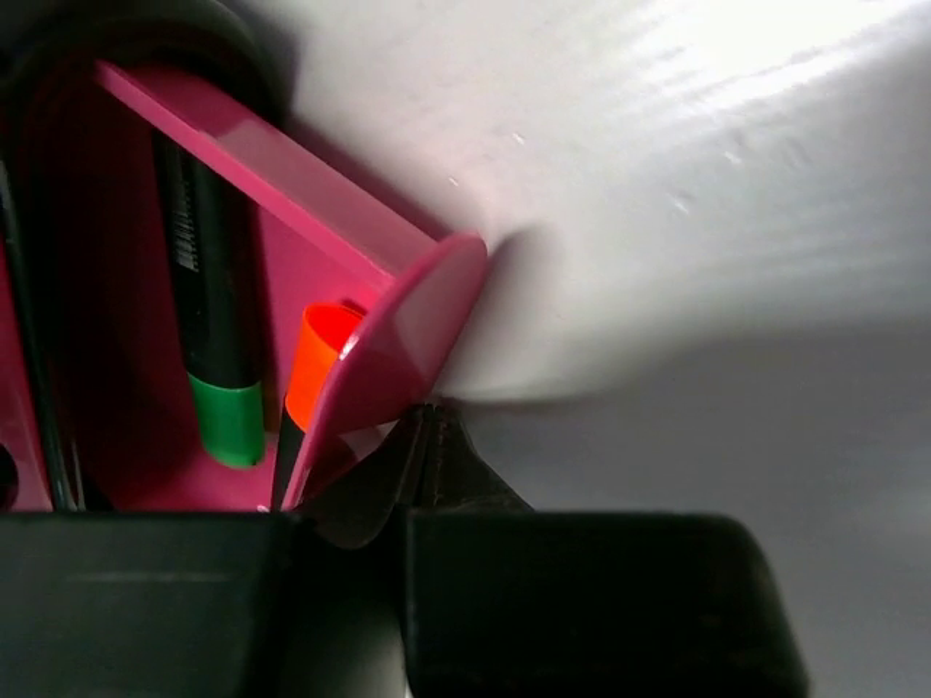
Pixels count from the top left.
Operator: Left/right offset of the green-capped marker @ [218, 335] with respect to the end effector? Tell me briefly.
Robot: Approximately 59 mm left.
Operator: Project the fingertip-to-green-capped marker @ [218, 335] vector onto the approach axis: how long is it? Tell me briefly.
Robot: Estimated 21 mm.
